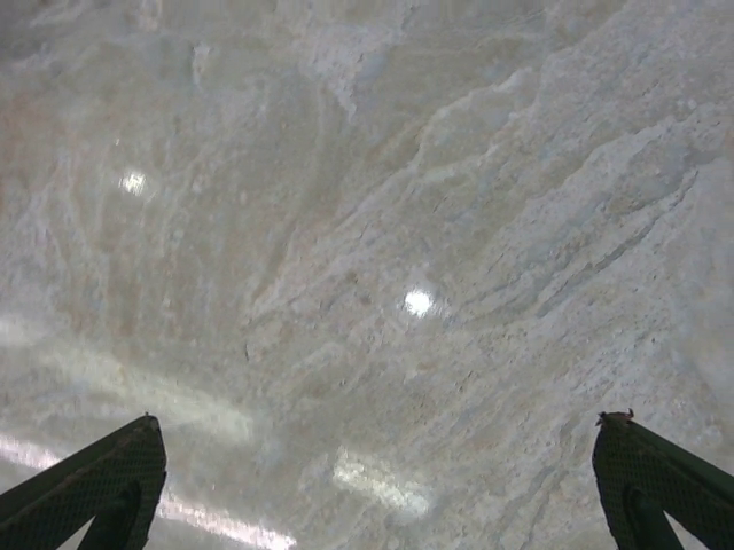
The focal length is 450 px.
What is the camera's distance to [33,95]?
0.219 m

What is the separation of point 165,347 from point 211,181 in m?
0.086

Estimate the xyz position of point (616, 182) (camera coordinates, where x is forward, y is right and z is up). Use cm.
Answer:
(25.6, 14.0, 5.4)

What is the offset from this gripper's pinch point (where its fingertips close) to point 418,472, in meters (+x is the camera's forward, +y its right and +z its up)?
(0.137, 0.022, -0.067)

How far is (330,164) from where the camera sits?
23.6 centimetres

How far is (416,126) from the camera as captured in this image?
9.58 inches

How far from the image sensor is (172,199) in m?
0.225

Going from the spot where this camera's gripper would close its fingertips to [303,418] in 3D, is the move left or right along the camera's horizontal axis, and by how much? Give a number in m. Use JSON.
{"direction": "left", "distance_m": 0.036}

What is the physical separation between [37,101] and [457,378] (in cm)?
25.3

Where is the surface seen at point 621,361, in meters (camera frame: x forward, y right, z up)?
(0.250, 0.139, -0.048)

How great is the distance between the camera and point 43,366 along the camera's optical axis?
0.212 metres

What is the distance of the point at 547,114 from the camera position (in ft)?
0.832

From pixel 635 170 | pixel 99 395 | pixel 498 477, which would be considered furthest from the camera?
pixel 635 170

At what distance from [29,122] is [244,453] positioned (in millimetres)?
194

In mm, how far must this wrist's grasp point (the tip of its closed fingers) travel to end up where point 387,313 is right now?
141

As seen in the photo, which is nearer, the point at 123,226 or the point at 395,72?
the point at 123,226

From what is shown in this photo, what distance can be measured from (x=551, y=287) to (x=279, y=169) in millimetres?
159

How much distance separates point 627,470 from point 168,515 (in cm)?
21.2

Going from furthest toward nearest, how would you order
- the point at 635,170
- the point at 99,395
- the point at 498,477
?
1. the point at 635,170
2. the point at 498,477
3. the point at 99,395

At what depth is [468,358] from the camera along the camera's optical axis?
0.784 ft

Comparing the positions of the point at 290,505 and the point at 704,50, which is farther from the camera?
the point at 704,50

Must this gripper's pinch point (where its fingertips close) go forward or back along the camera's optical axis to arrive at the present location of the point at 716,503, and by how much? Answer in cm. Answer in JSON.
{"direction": "back", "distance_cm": 3.3}

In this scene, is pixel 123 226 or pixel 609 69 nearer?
pixel 123 226

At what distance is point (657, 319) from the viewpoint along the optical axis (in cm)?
25.4

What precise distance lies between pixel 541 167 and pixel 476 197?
0.140 feet

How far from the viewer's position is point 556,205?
0.823 ft

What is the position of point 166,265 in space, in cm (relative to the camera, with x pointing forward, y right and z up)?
(22.2, -10.2, 0.5)
